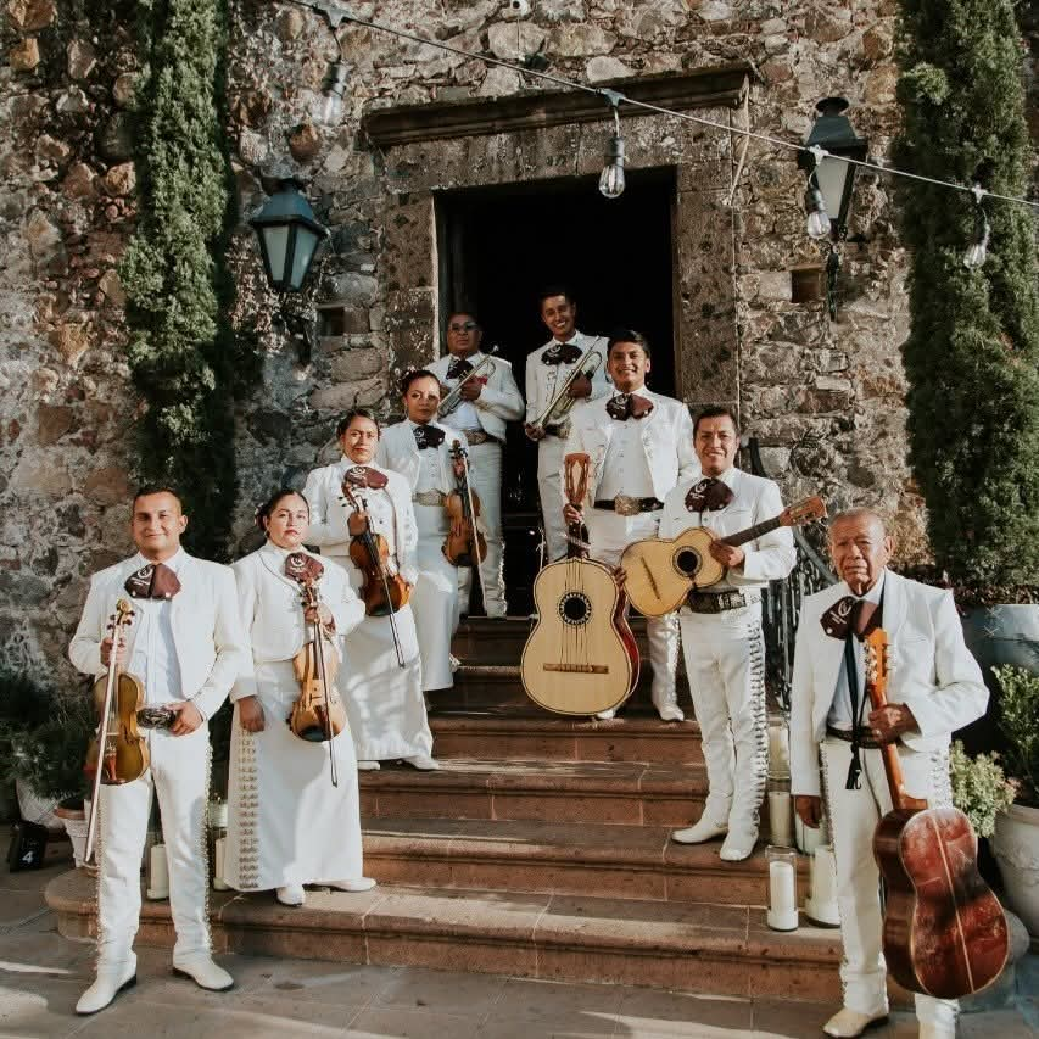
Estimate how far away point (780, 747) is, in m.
4.383
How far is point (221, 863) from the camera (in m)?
4.320
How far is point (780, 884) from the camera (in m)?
3.701
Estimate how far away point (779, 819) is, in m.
4.133
